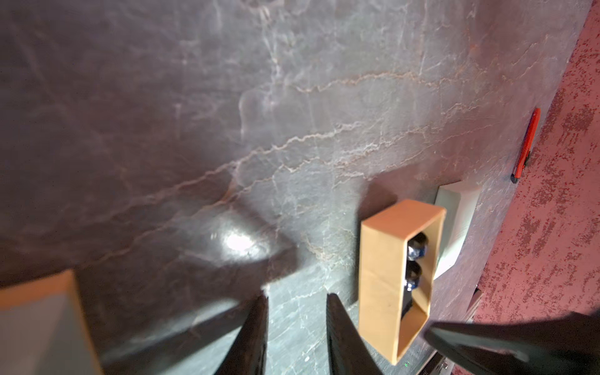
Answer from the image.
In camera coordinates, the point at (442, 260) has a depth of 19 cm.
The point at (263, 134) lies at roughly 7 cm from the camera.
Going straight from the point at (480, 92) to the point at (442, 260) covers 13 cm.
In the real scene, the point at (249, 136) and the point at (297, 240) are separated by 5 cm, point to point.
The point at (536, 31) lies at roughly 20 cm from the camera.
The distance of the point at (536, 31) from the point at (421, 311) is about 27 cm.
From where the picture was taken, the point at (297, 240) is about 10 cm away.
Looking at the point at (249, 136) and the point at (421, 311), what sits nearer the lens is the point at (249, 136).
